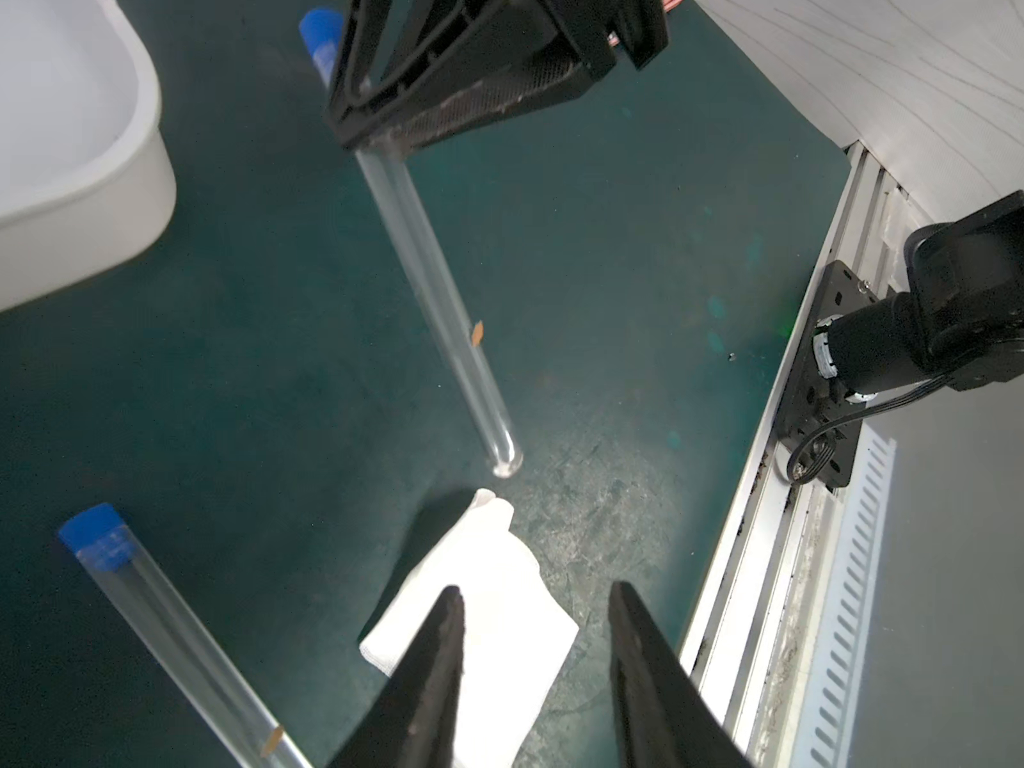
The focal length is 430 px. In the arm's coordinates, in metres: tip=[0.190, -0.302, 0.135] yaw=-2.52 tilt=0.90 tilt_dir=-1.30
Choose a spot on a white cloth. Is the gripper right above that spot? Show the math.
White cloth: pixel (519, 630)
Where the gripper would land: (432, 576)
Error right in the image ≈ 0.043 m
Error up in the image ≈ -0.024 m
Image right, in the arm's axes = (cos(yaw), sin(yaw)) = (cos(-2.52), sin(-2.52)) = (-0.813, -0.582)
Image up, in the arm's axes = (-sin(yaw), cos(yaw)) = (0.582, -0.813)
Move = error right × image right + error up × image up = 0.043 × (-0.813, -0.582) + (-0.024) × (0.582, -0.813) = (-0.049, -0.006) m
New position = tip + move = (0.190, -0.302) + (-0.049, -0.006) = (0.141, -0.308) m
Distance to move = √((-0.049)² + (-0.006)²) = 0.049 m
Lined up (within 0.02 m)? 0.049 ≥ 0.02, so no
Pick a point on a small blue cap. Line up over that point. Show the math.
Small blue cap: pixel (314, 25)
Where the gripper would land: (432, 576)
Error right in the image ≈ -0.071 m
Error up in the image ≈ 0.162 m
Image right, in the arm's axes = (cos(yaw), sin(yaw)) = (cos(-2.52), sin(-2.52)) = (-0.813, -0.582)
Image up, in the arm's axes = (-sin(yaw), cos(yaw)) = (0.582, -0.813)
Move = error right × image right + error up × image up = -0.071 × (-0.813, -0.582) + 0.162 × (0.582, -0.813) = (0.152, -0.090) m
New position = tip + move = (0.190, -0.302) + (0.152, -0.090) = (0.342, -0.392) m
Distance to move = √(0.152² + (-0.090)²) = 0.177 m
Lined up before the move (within 0.02 m)? 0.177 ≥ 0.02, so no
